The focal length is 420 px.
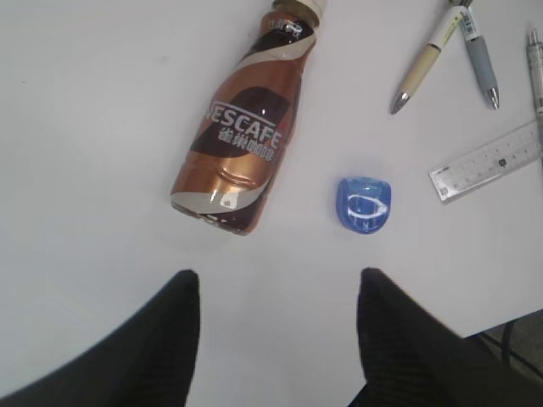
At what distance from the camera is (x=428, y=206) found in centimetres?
32.3

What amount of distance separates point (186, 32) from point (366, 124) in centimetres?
14.4

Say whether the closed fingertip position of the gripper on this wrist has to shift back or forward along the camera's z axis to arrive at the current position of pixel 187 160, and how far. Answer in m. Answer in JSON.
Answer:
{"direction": "forward", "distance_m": 0.131}

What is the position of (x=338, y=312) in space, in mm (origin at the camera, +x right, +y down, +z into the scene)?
(50, 93, 315)

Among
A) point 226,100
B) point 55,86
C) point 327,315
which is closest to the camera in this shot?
point 226,100

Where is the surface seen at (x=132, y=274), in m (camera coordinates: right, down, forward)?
(-0.096, 0.059, 0.291)

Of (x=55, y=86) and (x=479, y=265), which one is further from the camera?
(x=479, y=265)

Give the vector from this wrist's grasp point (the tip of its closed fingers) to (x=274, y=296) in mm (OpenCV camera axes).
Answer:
(0, 47, 186)

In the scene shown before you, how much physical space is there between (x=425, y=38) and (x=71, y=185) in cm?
27.6

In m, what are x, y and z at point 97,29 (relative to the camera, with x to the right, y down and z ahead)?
(-0.117, -0.107, 0.281)

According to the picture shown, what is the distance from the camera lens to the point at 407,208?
0.320 metres

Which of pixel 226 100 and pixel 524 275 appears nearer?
pixel 226 100

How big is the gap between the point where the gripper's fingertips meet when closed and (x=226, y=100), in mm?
155

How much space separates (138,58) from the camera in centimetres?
28.6

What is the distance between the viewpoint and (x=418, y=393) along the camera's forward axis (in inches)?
2.99

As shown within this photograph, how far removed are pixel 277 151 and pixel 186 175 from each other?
2.23 inches

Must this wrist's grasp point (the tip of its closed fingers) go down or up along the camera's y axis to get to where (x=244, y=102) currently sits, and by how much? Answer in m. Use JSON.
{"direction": "up", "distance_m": 0.083}

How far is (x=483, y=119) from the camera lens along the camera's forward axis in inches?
12.85

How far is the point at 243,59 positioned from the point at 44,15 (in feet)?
0.448

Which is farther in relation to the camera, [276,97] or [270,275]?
[270,275]

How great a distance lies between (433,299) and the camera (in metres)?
0.326

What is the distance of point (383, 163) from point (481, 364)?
0.252 meters

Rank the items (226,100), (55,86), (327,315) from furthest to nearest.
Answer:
(327,315) → (55,86) → (226,100)

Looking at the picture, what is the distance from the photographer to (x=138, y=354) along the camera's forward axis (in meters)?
0.076

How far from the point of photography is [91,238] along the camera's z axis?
286mm

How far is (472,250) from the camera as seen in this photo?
0.329m

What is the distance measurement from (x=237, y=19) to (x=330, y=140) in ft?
0.354
